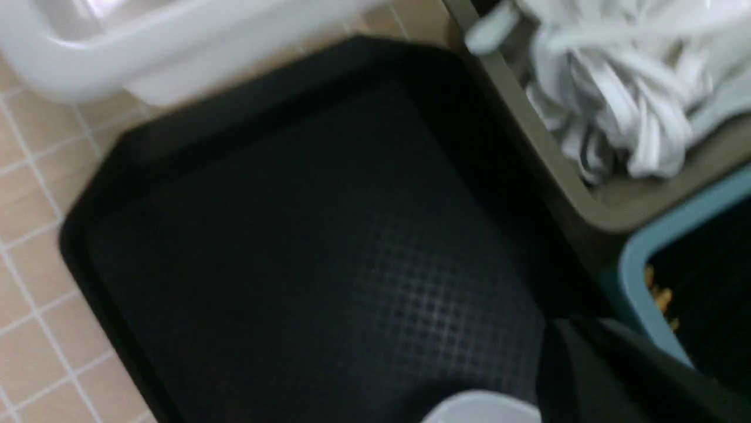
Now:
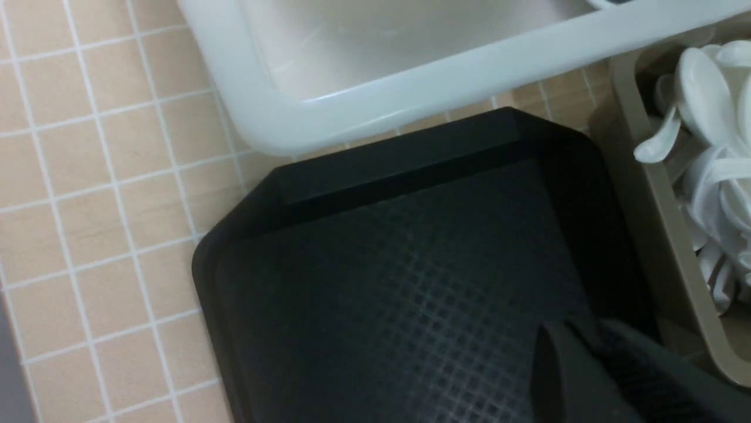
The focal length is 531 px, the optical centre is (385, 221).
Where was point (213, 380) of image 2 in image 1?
[109, 353]
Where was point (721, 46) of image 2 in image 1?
out of view
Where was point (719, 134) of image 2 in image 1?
[549, 10]
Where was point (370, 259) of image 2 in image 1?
[247, 207]
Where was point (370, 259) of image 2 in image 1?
[247, 208]
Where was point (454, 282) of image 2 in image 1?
[337, 214]
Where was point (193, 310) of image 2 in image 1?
[73, 291]
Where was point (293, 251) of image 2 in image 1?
[165, 214]
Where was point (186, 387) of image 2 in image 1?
[84, 365]
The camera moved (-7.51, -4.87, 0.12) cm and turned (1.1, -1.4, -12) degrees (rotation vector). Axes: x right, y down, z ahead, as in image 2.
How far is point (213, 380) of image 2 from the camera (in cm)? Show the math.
In image 1: (109, 353)
Lens distortion: small
Without the rotation = (109, 353) rotated by (-1.1, 1.4, 12) degrees = (102, 304)
Parallax in x = 102 - 213 = -111 px
Pixels from centre = 102 - 385 = -283 px
Depth = (focal length * move right - pixels from centre * move ahead) / parallax = (531 * (-7.51) - (-283) * 0.12) / (-111) = (-3987.81 - (-33.96)) / (-111) = -3953.85 / (-111) = 35.6 cm
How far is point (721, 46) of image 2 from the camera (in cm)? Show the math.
In image 1: out of view, so can't triangulate
Depth by eye: about 34.7 cm
